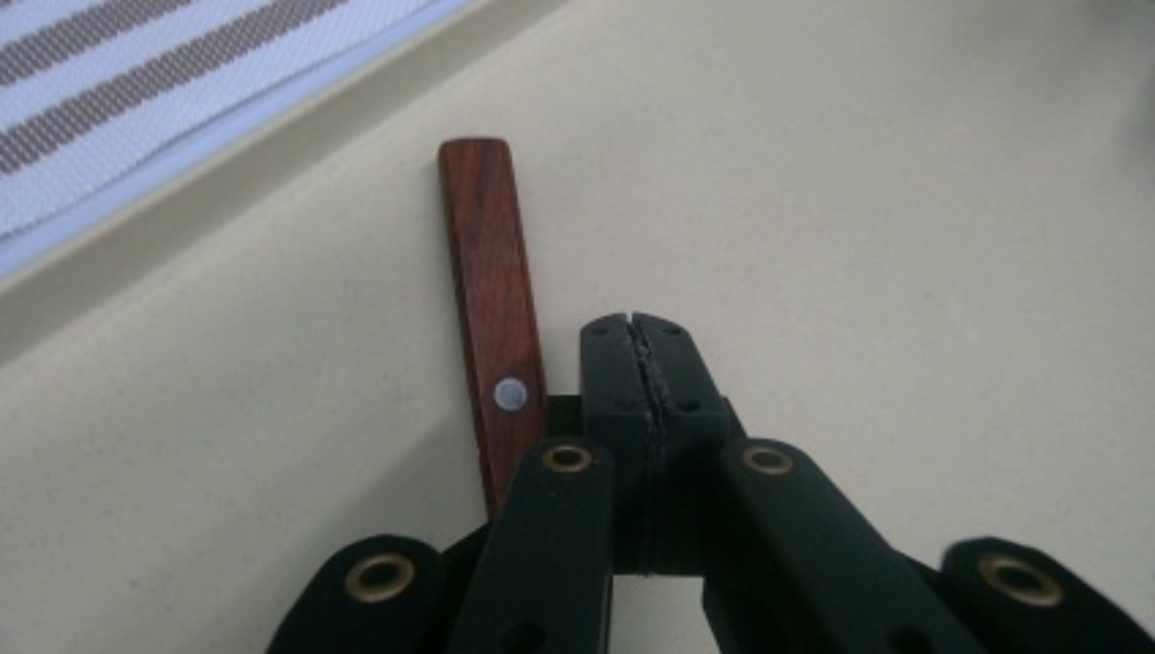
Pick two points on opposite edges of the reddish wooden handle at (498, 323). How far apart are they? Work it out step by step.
True size ≈ 1.5 cm
Endpoints: (460, 329), (536, 318)
Apparent size = √((536 − 460)² + (329 − 318)²) = 77 px
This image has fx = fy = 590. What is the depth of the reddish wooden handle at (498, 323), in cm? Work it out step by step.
Depth = focal length × true size ÷ apparent size = 590 × 1.5 ÷ 77 = 11.5 cm
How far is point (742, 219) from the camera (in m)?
0.150
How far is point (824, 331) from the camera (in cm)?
14.1
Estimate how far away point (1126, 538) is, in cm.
13.2
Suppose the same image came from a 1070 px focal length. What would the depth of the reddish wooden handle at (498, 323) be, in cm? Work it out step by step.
Depth = focal length × true size ÷ apparent size = 1070 × 1.5 ÷ 77 = 20.8 cm
